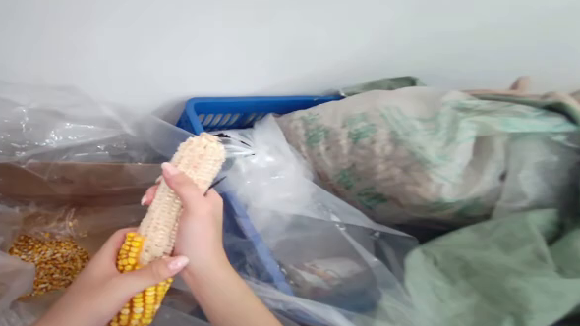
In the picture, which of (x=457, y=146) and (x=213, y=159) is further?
(x=457, y=146)

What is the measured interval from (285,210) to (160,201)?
0.746 feet

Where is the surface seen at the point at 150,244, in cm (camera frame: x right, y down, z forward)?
(-10.3, 8.8, 22.9)

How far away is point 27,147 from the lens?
328mm

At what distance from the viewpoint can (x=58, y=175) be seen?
1.415 ft

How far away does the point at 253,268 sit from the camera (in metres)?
0.374

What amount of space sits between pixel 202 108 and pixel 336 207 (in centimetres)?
30.6

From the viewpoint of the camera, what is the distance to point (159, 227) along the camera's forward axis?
0.771 feet

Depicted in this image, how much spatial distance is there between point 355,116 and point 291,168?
0.482 feet

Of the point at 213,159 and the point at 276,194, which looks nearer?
the point at 213,159

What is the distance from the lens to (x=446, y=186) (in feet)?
1.610

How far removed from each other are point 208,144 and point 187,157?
0.023m

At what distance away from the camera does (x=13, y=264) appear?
0.206 metres

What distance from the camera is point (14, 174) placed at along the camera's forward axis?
421 millimetres

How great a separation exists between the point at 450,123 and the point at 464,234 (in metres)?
0.183

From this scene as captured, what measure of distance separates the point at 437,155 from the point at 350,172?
0.101 m

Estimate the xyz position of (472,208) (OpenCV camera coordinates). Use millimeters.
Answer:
(203, 75, 527)

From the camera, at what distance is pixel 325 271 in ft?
1.897

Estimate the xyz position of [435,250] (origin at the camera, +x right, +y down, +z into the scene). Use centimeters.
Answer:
(14.1, 12.7, 44.3)

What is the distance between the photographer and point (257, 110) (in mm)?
643
